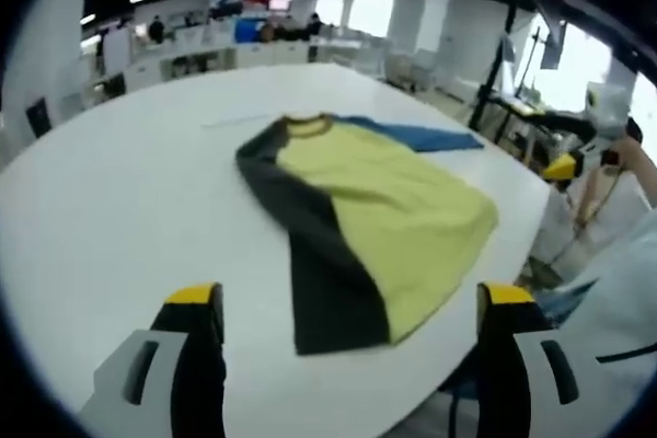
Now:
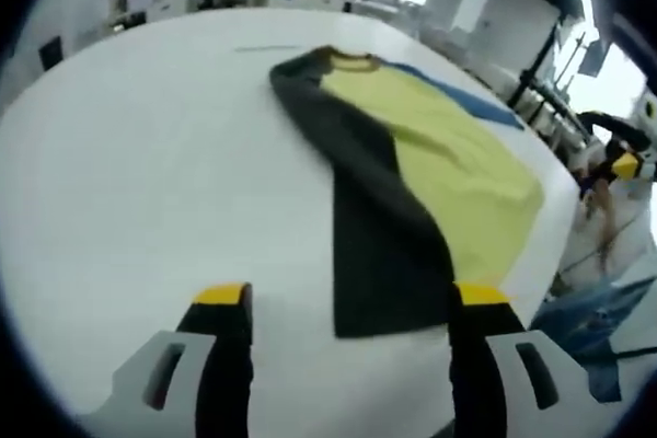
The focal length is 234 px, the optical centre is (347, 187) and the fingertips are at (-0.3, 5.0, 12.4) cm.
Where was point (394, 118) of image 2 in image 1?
[336, 180]
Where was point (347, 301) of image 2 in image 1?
[303, 331]
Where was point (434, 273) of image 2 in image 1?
[367, 306]
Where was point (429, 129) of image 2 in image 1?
[369, 181]
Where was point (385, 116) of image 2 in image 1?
[329, 180]
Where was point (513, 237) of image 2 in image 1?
[455, 259]
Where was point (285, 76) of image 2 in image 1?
[246, 157]
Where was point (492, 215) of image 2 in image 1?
[431, 244]
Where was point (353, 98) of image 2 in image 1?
[302, 168]
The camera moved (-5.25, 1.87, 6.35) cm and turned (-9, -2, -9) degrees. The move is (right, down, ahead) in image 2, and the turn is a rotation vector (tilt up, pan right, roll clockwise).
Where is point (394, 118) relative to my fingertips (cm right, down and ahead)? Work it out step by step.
Match in image 1: (336, 180)
Lens distortion: small
Corrected for the turn = (336, 180) rotated by (9, 2, 9) degrees = (348, 142)
Shift in x = 348 - 394 = -46 px
Pixels from centre = 348 - 347 = 1 px
Depth = (focal length × move right - pixels from centre × move ahead) / shift = (234 × (-5.25) - 1 × 6.35) / (-46) = (-1228.5 - 6.35) / (-46) = -1234.85 / (-46) = 26.8 cm
Right of the camera ≈ 5.7 cm
Down from the camera ≈ -8.2 cm
From the fingertips = (right, down, depth) - fingertips = (5.7, -8.2, 26.8) - (-0.3, 5.0, 12.4) = (6.0, -13.2, 14.4) cm
Would the fingertips close on that exact spot? no
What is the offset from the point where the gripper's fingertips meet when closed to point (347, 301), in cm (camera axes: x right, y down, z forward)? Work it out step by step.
Match in image 1: (303, 331)
Lens distortion: too large to triangulate
Depth ≈ 13.7 cm
Right of the camera ≈ 0.0 cm
Down from the camera ≈ 7.3 cm
From the fingertips = (right, down, depth) - fingertips = (0.0, 7.3, 13.7) - (-0.3, 5.0, 12.4) = (0.3, 2.3, 1.3) cm
Would the fingertips close on that exact spot? no
